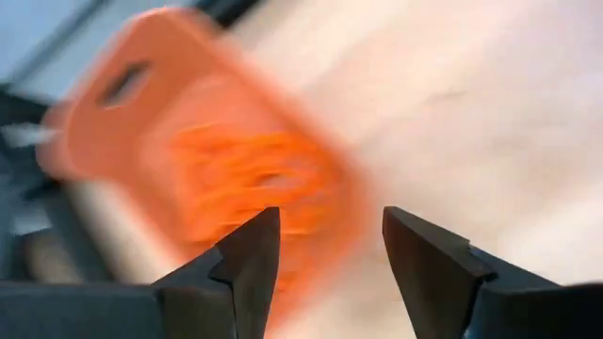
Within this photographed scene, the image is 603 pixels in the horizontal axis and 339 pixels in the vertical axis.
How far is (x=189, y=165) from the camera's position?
196mm

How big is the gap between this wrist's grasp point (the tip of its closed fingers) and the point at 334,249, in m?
0.073

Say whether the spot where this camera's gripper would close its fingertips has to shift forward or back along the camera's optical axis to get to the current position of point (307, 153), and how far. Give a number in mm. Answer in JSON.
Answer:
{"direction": "forward", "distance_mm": 74}

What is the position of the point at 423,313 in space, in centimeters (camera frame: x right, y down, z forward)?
(3.1, 3.7, 7.9)

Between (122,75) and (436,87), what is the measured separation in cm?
17.5

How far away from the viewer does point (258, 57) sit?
19.7 cm

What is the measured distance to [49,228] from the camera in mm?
196

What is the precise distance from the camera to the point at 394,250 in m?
0.097

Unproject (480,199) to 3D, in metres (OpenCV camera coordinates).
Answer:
(0.096, 0.015, 0.165)

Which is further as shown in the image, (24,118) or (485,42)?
(24,118)

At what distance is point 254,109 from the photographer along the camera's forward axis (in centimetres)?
19.2

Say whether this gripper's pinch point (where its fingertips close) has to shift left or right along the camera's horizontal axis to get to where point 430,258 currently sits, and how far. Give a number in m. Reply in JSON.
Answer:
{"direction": "right", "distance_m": 0.021}

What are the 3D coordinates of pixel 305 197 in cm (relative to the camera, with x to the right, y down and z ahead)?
(0.1, 1.5, 18.2)

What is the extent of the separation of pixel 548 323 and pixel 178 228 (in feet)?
0.569

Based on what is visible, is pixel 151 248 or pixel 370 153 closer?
pixel 370 153

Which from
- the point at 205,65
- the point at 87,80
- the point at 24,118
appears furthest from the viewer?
the point at 24,118

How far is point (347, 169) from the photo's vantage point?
0.591 ft

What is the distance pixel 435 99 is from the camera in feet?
0.570

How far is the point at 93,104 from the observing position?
16.1 centimetres

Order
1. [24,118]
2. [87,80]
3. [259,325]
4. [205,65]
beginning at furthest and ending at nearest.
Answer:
[24,118]
[205,65]
[87,80]
[259,325]

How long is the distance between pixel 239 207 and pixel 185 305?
143 mm

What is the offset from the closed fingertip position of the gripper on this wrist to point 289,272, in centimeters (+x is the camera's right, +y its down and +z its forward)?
(-1.9, 4.0, 7.2)

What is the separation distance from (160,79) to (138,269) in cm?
12.6

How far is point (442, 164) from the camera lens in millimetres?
170

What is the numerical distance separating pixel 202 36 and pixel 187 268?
0.383 ft

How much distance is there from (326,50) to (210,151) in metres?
0.096
